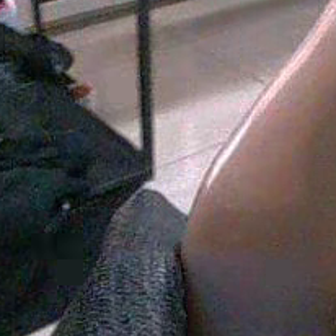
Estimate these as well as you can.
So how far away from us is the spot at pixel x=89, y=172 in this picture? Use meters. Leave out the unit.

1.011

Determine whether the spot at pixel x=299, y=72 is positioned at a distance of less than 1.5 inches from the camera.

No

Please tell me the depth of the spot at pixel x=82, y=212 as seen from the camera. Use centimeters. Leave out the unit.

98.3

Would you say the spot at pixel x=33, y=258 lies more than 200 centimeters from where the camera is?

No

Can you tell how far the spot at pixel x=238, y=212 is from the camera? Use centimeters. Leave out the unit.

6.6

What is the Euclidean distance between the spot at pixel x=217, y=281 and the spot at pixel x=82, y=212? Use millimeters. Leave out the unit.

924

